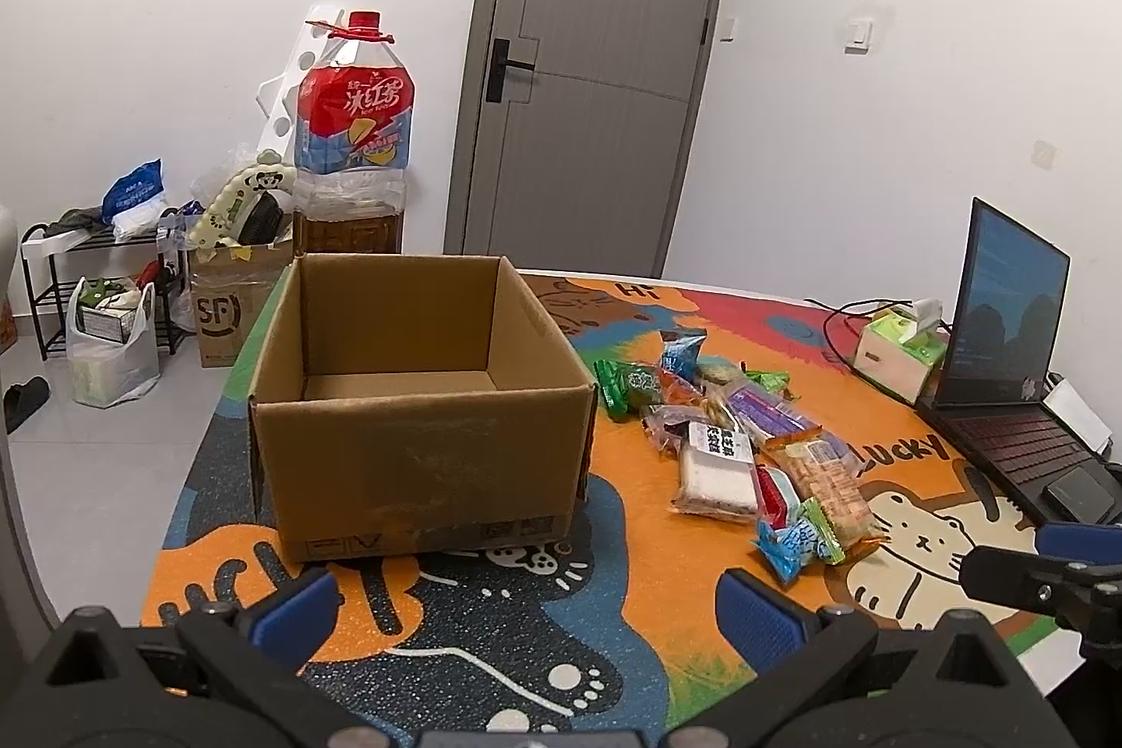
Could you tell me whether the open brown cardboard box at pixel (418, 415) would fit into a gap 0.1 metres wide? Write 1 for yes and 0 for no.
0

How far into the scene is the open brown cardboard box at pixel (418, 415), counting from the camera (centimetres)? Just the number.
23.9

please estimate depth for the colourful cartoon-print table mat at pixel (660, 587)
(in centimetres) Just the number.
30.3

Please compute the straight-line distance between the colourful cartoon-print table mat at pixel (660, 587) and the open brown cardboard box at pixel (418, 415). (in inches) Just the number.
6.4

